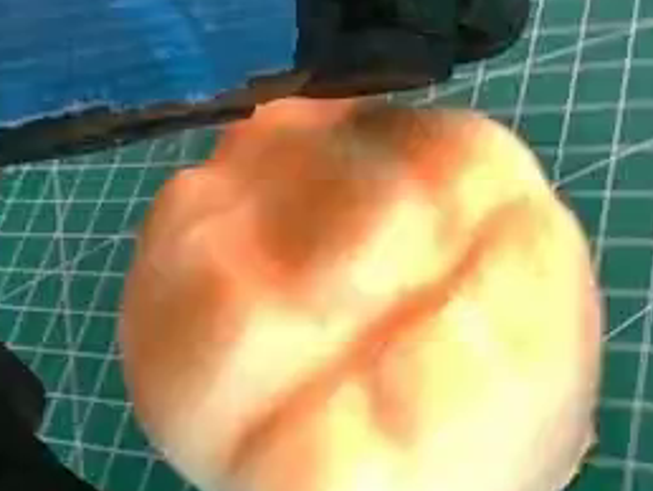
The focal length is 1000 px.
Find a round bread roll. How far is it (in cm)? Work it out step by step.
Pixel: (363, 322)
Edge pixels: (120, 332), (601, 332)
Span in the image = 601 - 120 = 481 px
Actual span ≈ 7.2 cm
Distance from the camera = focal length * actual span / span in the image = 1000 * 7.2 / 481 = 15.0 cm
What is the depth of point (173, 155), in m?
0.228
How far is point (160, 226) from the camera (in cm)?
15.7
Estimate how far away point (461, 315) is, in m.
0.135
